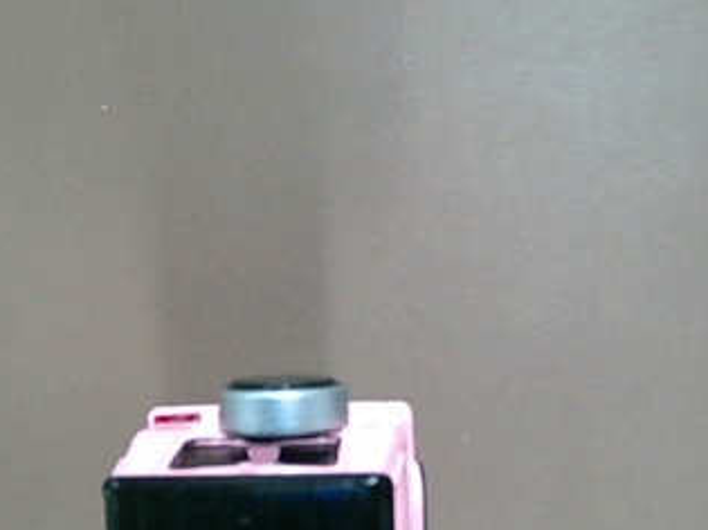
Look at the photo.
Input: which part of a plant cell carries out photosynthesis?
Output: the chloroplast
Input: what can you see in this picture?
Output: there's a pink device with a dark glossy front and a round metallic piece on top, in front of a plain greyish surface.
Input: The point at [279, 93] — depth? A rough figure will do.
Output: 30 centimeters
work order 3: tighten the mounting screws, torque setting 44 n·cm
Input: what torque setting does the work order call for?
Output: the work order calls for 44 n·cm.
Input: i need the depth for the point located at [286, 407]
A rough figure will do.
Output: 14 centimeters
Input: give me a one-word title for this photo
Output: gadget
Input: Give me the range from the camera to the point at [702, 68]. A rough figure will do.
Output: 30 centimeters
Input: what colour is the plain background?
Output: greyish brown
